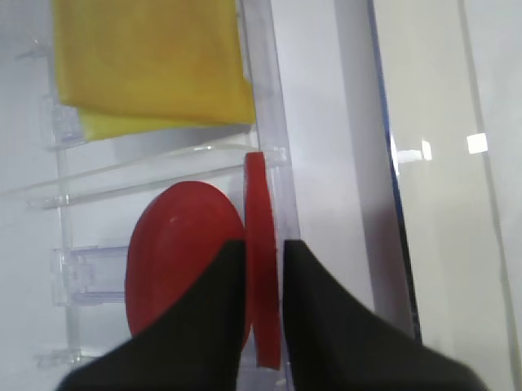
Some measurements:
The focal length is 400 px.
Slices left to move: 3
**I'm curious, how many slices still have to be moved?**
There are 3 slices left to move.

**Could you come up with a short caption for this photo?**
Gripper reaching into a clear rack

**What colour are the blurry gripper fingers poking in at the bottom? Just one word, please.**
Black

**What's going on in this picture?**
A dark gripper reaches up from the bottom edge toward a thin red piece beside a red rounded one, with a flat yellow piece above them in a clear plastic holder.

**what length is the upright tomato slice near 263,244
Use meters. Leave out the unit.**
0.069

